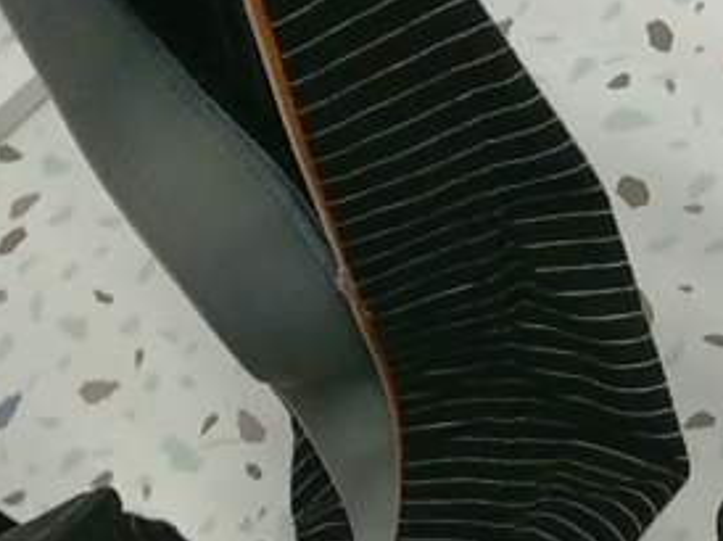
(1) camera distance: the spot at pixel (51, 323) less than the spot at pixel (703, 323)? (yes/no)
Solution: no
(2) Is the spot at pixel (212, 508) less than 30cm out from the lens? (yes/no)
Solution: no
(3) If you measured straight from the spot at pixel (629, 151) to the spot at pixel (682, 281) with a ruler, what would you get (cm)?
Solution: 7.5
(4) Kindly provide the distance between the spot at pixel (212, 508) and the spot at pixel (51, 323). (in cm)
Solution: 14.8
(5) In this picture, how far from the camera is the spot at pixel (217, 452) (cm)?
Solution: 50.2
(6) If I'm looking through this camera, how far away is the spot at pixel (629, 151) (cm)?
Solution: 51.3
(7) Let me know the depth of the spot at pixel (682, 281). (in cm)
Solution: 47.4
(8) Find the distance between the spot at pixel (217, 452) and the spot at pixel (6, 413). (in cm)
Solution: 12.5
